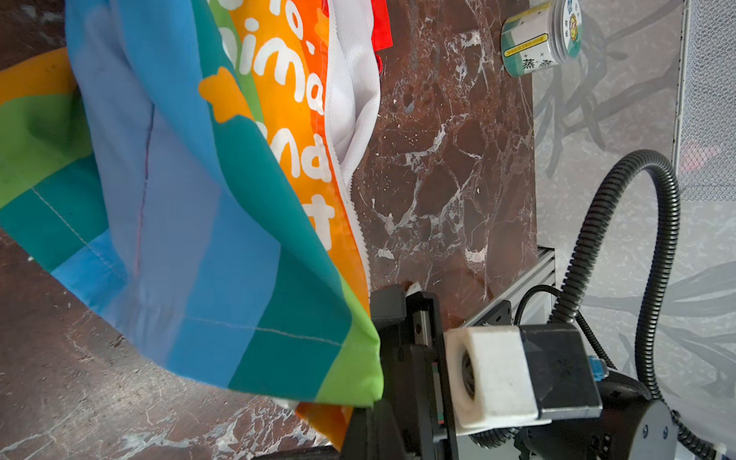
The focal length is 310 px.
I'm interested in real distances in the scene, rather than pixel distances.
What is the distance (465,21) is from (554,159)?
34.9 cm

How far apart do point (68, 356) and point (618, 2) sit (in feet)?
2.585

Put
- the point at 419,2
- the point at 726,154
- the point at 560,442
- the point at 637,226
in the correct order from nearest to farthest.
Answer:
the point at 560,442
the point at 419,2
the point at 726,154
the point at 637,226

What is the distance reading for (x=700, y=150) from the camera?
416 millimetres

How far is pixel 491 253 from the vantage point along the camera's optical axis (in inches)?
20.04

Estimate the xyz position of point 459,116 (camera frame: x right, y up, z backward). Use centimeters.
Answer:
(12.6, 14.6, -43.0)

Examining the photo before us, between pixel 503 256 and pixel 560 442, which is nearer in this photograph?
pixel 560 442

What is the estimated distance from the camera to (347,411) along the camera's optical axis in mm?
90

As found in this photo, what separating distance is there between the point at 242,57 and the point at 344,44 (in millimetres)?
112

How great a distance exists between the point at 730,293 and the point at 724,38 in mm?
361

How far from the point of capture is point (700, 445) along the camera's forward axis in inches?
7.97

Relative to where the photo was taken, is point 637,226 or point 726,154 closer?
point 726,154

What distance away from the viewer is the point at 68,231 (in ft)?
0.545

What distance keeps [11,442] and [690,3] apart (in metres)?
0.728

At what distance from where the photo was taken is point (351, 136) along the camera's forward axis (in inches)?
10.05

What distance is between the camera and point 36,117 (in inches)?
6.36

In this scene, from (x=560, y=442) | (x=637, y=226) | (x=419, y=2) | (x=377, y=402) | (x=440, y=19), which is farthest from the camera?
(x=637, y=226)

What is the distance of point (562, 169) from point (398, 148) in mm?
446

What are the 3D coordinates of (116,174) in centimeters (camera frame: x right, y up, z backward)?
(-10.7, 2.2, -13.5)

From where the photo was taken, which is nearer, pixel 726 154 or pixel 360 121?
pixel 360 121

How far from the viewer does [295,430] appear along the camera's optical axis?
0.976 ft

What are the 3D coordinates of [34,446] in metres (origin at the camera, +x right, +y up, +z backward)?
(-0.200, -0.122, -0.187)

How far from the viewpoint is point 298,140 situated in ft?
0.534
